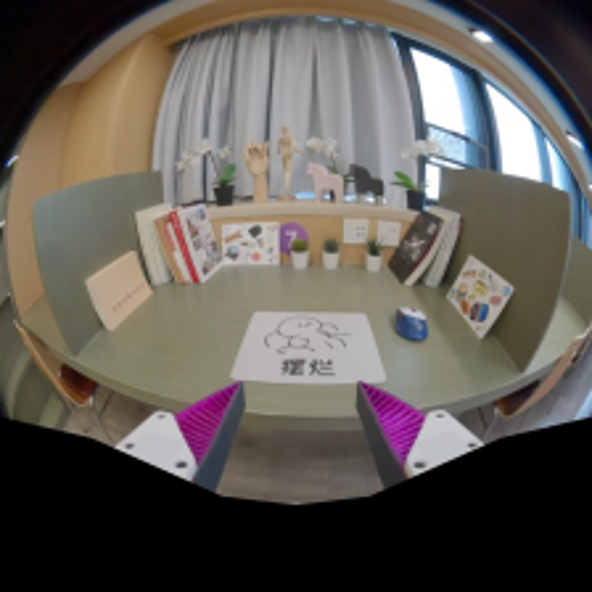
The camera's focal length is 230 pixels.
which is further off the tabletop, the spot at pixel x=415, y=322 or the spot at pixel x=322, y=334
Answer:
spot at pixel x=415, y=322
